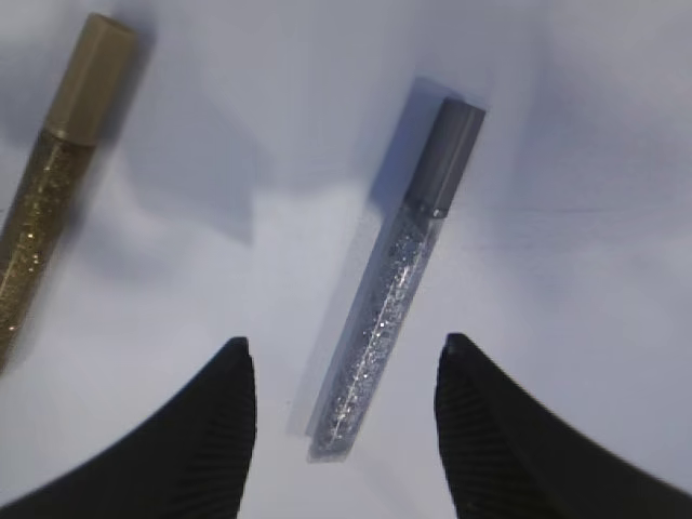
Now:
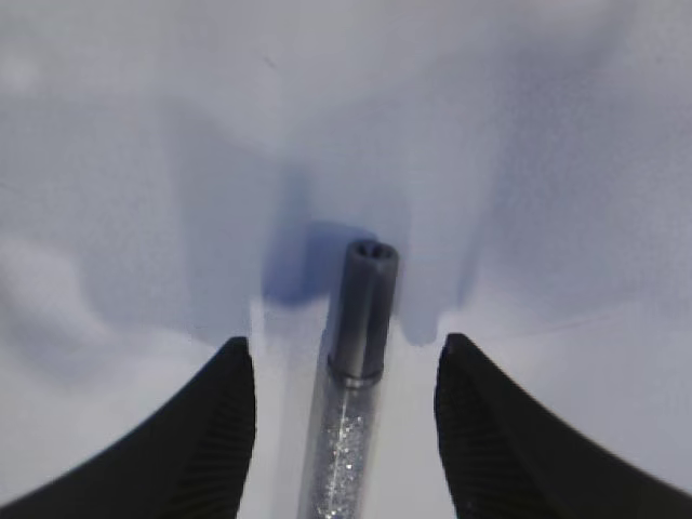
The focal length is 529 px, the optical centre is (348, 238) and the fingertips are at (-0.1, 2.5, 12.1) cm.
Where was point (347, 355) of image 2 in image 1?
[426, 183]
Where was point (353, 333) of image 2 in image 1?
[436, 164]
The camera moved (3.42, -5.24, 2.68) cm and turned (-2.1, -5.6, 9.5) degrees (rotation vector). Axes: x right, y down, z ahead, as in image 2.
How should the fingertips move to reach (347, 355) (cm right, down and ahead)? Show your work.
Match in image 1: (426, 183)
Lens distortion: small
Corrected for the turn = (426, 183) rotated by (2.1, 5.6, -9.5) degrees = (468, 145)
Shift in y = 145 − 355 = -210 px
Pixels from centre = 145 − 238 = -93 px
Depth = (focal length × move down − pixels from centre × move ahead) / shift = (529 × (-5.24) − (-93) × 2.68) / (-210) = (-2771.96 − (-249.24)) / (-210) = -2522.72 / (-210) = 12.0 cm
Right of the camera = (x − centre x) × depth / focal length = (347 − 348) × 12.0 / 529 = 0.0 cm
Down from the camera = (y − centre y) × depth / focal length = (355 − 238) × 12.0 / 529 = 2.7 cm
From the fingertips = (right, down, depth) − fingertips = (0.0, 2.7, 12.0) − (-0.1, 2.5, 12.1) = (0.1, 0.2, -0.1) cm
Between the fingers? yes
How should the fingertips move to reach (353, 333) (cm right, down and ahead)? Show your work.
Match in image 1: (436, 164)
Lens distortion: small
Corrected for the turn = (436, 164) rotated by (2.1, 5.6, -9.5) degrees = (475, 124)
Shift in y = 124 − 333 = -209 px
Pixels from centre = 124 − 238 = -114 px
Depth = (focal length × move down − pixels from centre × move ahead) / shift = (529 × (-5.24) − (-114) × 2.68) / (-209) = (-2771.96 − (-305.52)) / (-209) = -2466.44 / (-209) = 11.8 cm
Right of the camera = (x − centre x) × depth / focal length = (353 − 348) × 11.8 / 529 = 0.1 cm
Down from the camera = (y − centre y) × depth / focal length = (333 − 238) × 11.8 / 529 = 2.1 cm
From the fingertips = (right, down, depth) − fingertips = (0.1, 2.1, 11.8) − (-0.1, 2.5, 12.1) = (0.2, -0.4, -0.3) cm
Between the fingers? yes
